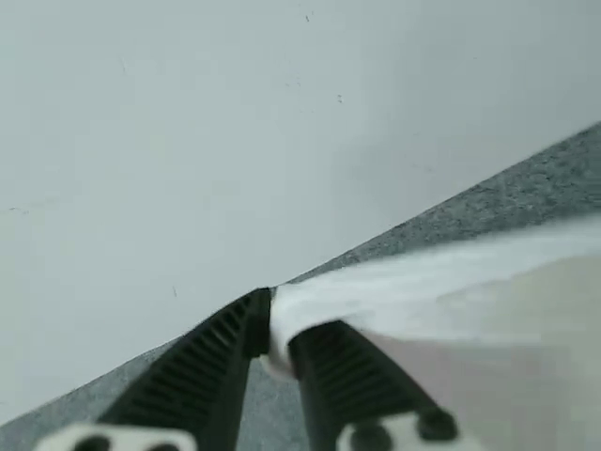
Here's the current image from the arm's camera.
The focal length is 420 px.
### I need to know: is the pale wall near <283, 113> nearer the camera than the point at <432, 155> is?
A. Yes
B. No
A. Yes

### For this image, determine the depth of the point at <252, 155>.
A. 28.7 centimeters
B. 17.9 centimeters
A. 28.7 centimeters

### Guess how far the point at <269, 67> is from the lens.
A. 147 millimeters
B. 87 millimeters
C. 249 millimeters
C. 249 millimeters

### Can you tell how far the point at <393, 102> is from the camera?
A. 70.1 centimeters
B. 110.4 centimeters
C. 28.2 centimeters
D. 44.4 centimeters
C. 28.2 centimeters

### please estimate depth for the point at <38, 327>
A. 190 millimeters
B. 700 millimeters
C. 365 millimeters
C. 365 millimeters

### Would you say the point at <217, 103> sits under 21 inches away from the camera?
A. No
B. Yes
B. Yes

